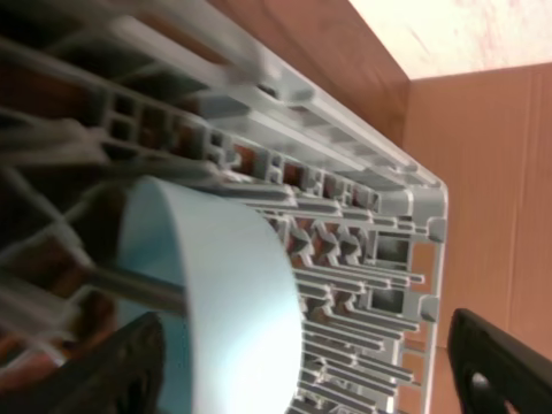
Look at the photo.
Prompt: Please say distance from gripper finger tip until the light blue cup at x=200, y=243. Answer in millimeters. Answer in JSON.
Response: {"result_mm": 44}

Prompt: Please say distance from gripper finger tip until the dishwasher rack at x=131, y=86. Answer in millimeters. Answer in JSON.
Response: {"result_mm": 164}

